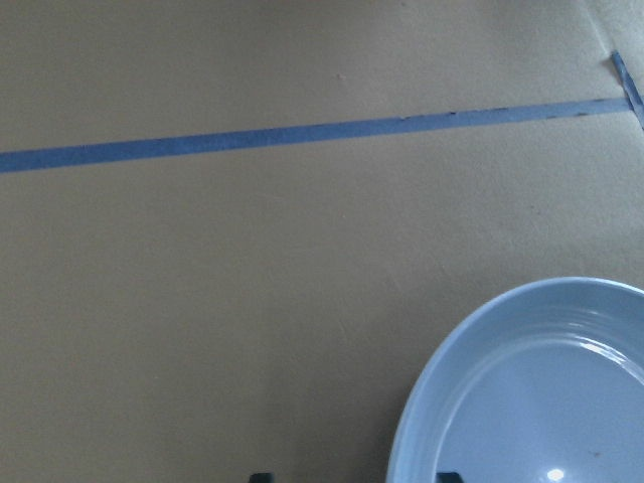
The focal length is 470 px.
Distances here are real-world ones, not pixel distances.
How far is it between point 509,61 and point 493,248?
126mm

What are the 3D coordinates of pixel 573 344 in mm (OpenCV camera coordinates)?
(120, 48, 224)

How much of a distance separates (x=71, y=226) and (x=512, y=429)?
21.1cm

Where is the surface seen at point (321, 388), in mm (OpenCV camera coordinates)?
(0, 62, 202)

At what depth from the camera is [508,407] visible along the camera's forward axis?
210 millimetres

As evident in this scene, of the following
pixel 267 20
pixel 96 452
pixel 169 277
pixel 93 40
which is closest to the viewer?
pixel 96 452

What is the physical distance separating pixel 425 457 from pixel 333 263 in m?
0.09

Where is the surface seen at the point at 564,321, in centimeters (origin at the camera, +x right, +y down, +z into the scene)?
(11.2, 3.6, 21.8)

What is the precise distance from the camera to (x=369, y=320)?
0.709 feet

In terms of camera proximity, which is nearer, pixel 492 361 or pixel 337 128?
pixel 492 361

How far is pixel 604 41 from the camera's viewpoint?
318 mm

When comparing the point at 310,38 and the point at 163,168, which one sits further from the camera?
the point at 310,38

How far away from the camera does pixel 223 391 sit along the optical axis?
19.1cm

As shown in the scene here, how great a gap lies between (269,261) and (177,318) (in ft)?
0.15

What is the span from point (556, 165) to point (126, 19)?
0.25m

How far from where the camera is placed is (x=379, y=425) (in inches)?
8.05

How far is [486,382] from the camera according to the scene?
0.21 m

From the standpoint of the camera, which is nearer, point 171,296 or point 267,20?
point 171,296

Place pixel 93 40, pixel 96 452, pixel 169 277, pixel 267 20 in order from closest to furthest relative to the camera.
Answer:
pixel 96 452 → pixel 169 277 → pixel 93 40 → pixel 267 20

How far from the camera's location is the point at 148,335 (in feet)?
0.63

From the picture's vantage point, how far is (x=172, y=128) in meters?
0.22

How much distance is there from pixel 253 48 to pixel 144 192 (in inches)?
3.85

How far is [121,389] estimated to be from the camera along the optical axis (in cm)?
18.3
